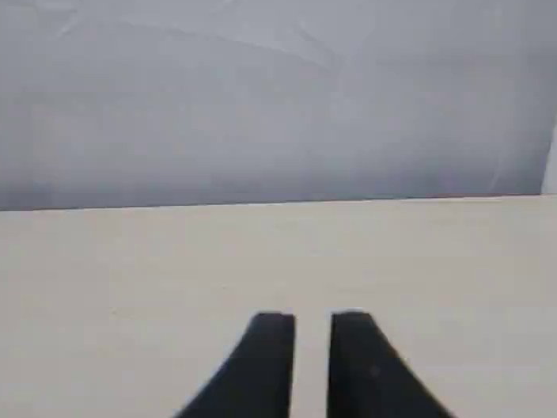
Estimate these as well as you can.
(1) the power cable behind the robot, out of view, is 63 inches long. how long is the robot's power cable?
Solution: the power cable is 63 inches long.
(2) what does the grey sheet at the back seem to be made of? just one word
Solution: fabric
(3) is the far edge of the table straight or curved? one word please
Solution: straight
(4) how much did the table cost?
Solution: i can't tell what the table cost from a photo.
(5) please estimate depth for the grey backdrop at (188, 58)
Roughly is fine. Don't use digits.
Solution: Six hundred forty-three millimetres.
